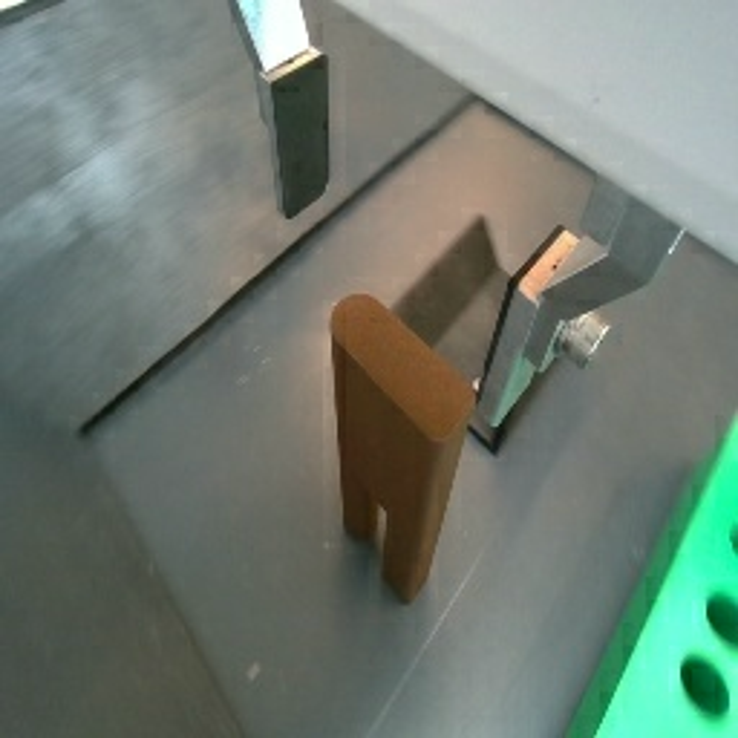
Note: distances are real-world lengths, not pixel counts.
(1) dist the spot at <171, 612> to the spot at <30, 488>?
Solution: I get 10.0 centimetres.
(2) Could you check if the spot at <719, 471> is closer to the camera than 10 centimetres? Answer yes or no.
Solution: no
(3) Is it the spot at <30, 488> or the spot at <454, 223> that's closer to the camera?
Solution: It's the spot at <30, 488>.
